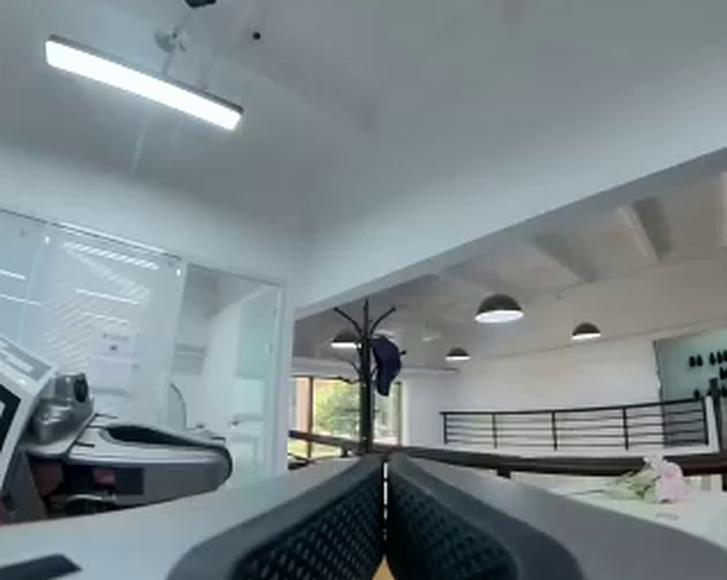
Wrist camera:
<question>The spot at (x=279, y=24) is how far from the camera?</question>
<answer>Maybe 2.13m.</answer>
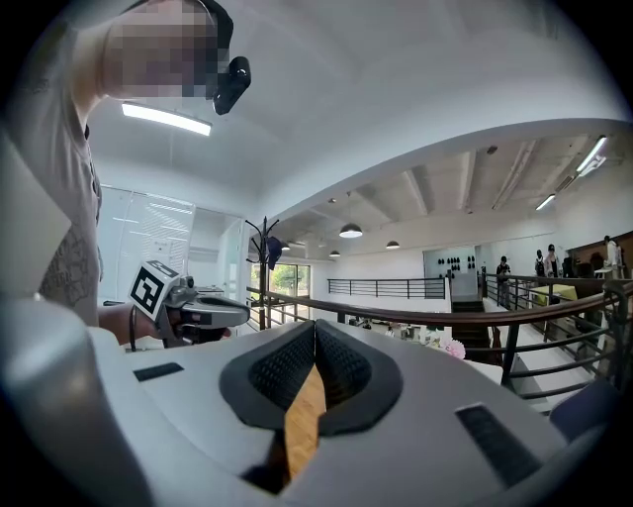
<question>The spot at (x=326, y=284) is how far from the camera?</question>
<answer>Maybe 7.79m.</answer>
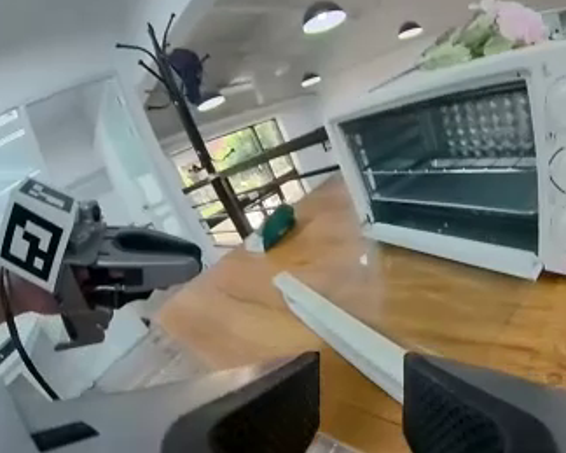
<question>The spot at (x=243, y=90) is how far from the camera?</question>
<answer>Maybe 5.69m.</answer>
